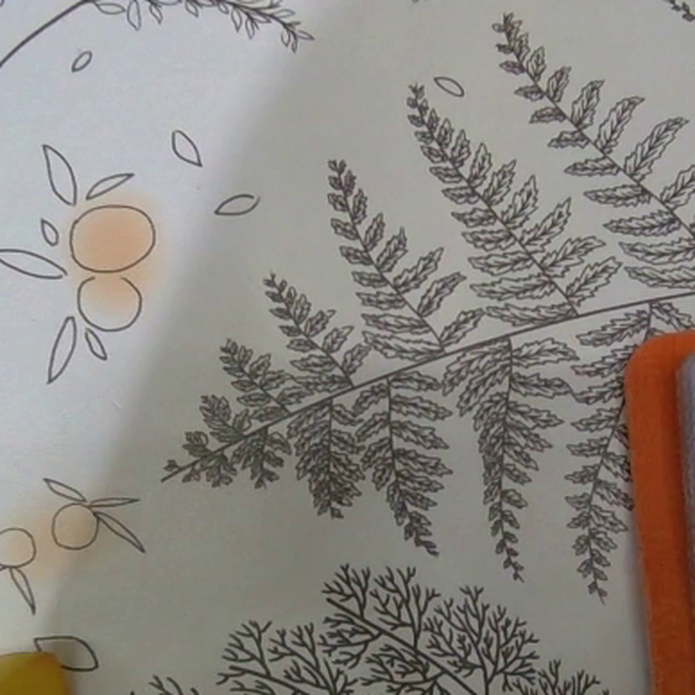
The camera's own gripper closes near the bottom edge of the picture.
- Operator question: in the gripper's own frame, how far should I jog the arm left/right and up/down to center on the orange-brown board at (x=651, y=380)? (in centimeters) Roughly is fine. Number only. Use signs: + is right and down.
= (4, -3)
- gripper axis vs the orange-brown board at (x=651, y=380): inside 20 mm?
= no
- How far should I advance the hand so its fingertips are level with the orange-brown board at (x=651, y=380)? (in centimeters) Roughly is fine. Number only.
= 3
